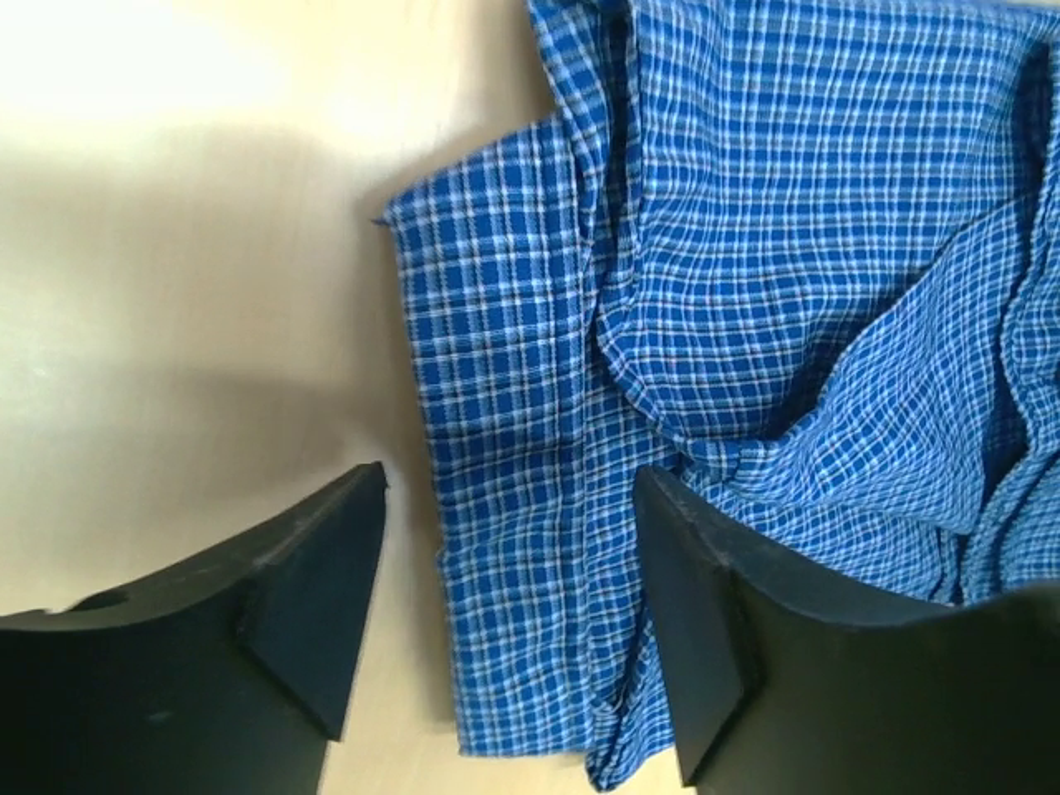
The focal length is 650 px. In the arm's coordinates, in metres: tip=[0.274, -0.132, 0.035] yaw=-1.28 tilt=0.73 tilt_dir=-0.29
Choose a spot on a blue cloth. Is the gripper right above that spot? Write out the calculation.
Blue cloth: at (759, 272)
Spot straight below the gripper: (488, 459)
Offset right in the picture ≈ 0.084 m
Offset up in the picture ≈ 0.042 m
Picture right, in the arm's axes = (cos(yaw), sin(yaw)) = (cos(-1.28), sin(-1.28)) = (0.287, -0.958)
Picture up, in the arm's axes = (-sin(yaw), cos(yaw)) = (0.958, 0.287)
Move = offset right × picture right + offset up × picture up = 0.084 × (0.287, -0.958) + 0.042 × (0.958, 0.287) = (0.064, -0.068) m
New position = tip + move = (0.274, -0.132) + (0.064, -0.068) = (0.338, -0.200) m
Length of the move = √(0.064² + (-0.068)²) = 0.093 m
Lined up (within 0.02 m)? 0.093 ≥ 0.02, so no
